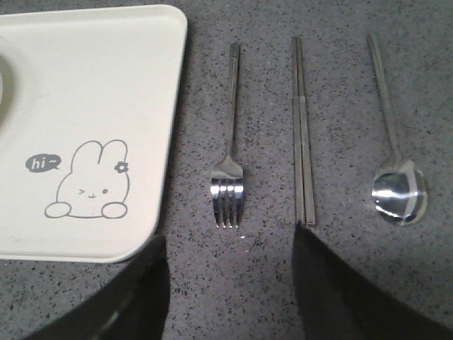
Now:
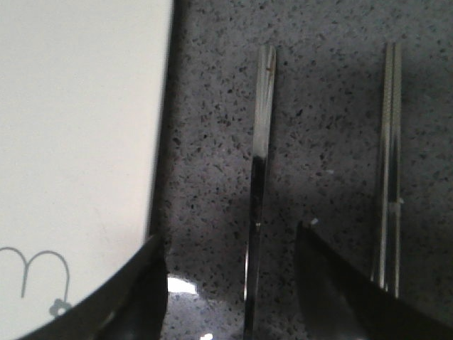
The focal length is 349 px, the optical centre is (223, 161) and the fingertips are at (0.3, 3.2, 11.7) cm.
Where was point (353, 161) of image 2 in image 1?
[281, 85]
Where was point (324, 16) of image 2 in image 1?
[262, 31]
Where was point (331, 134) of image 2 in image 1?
[269, 76]
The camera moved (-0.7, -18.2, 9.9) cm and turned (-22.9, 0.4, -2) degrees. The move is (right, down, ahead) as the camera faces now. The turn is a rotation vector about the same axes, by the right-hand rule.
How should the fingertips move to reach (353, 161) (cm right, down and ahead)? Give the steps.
Match in image 1: (281, 85)
Lens distortion: small
Corrected for the turn = (281, 85) rotated by (22.9, -0.4, 2) degrees = (295, -82)
Parallax in y = -82 - 161 = -243 px
Pixels from centre = -82 - 161 = -243 px
Depth = (focal length × move down - pixels from centre × move ahead) / parallax = (349 × (-18.2) - (-243) × 9.9) / (-243) = (-6351.8 - (-2405.7)) / (-243) = -3946.1 / (-243) = 16.2 cm
Right of the camera = (x - centre x) × depth / focal length = (353 - 223) × 16.2 / 349 = 6.0 cm
Down from the camera = (y - centre y) × depth / focal length = (161 - 161) × 16.2 / 349 = 0.0 cm
Offset = (right, down, depth) - fingertips = (6.0, 0.0, 16.2) - (0.3, 3.2, 11.7) = (5.7, -3.2, 4.5) cm
Between the fingers? no
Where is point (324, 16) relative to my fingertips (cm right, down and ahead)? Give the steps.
Match in image 1: (262, 31)
Lens distortion: small
Corrected for the turn = (262, 31) rotated by (22.9, -0.4, 2) degrees = (279, -166)
Parallax in y = -166 - 16 = -182 px
Pixels from centre = -166 - 161 = -327 px
Depth = (focal length × move down - pixels from centre × move ahead) / parallax = (349 × (-18.2) - (-327) × 9.9) / (-182) = (-6351.8 - (-3237.3)) / (-182) = -3114.5 / (-182) = 17.1 cm
Right of the camera = (x - centre x) × depth / focal length = (324 - 223) × 17.1 / 349 = 4.9 cm
Down from the camera = (y - centre y) × depth / focal length = (16 - 161) × 17.1 / 349 = -7.1 cm
Offset = (right, down, depth) - fingertips = (4.9, -7.1, 17.1) - (0.3, 3.2, 11.7) = (4.6, -10.3, 5.4) cm
Between the fingers? no
